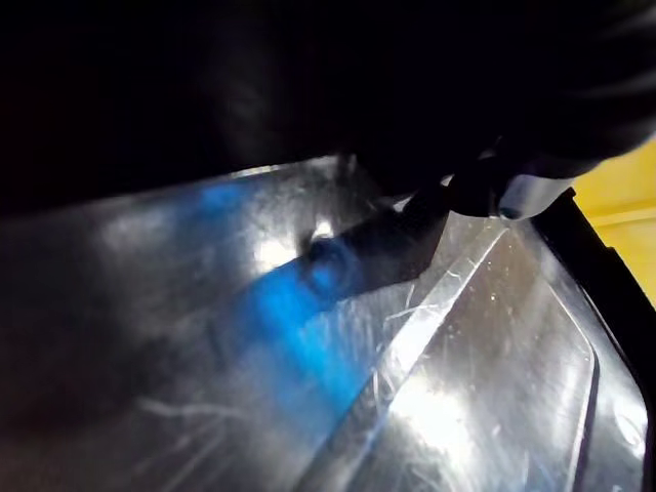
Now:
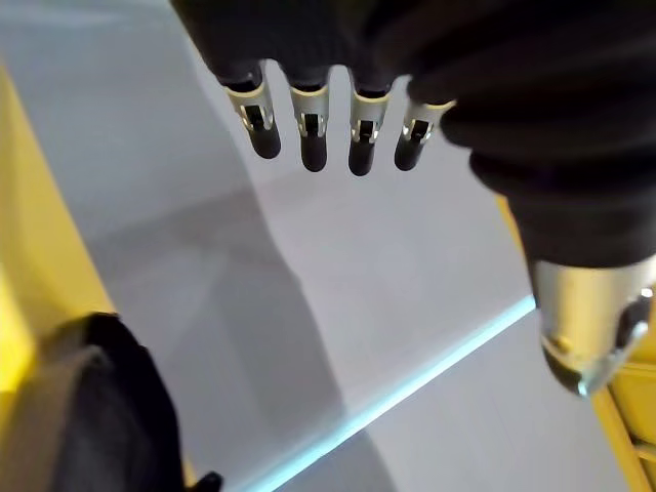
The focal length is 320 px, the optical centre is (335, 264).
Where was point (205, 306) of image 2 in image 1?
hidden
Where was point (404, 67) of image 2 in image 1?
on the gripper
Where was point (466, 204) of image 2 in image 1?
hidden
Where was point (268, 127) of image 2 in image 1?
moved
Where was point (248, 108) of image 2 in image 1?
moved
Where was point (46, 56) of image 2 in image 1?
out of view
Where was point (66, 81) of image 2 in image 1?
out of view
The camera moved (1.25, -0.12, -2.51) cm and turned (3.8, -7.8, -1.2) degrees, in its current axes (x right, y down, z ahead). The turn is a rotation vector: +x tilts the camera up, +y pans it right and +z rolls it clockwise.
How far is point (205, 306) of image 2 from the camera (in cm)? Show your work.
Same point in image 1: hidden, so can't triangulate
Estimated depth ≈ 63.6 cm
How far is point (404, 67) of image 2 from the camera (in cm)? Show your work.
Same point in image 1: it moves with the camera, so can't triangulate
Estimated depth ≈ 8.7 cm
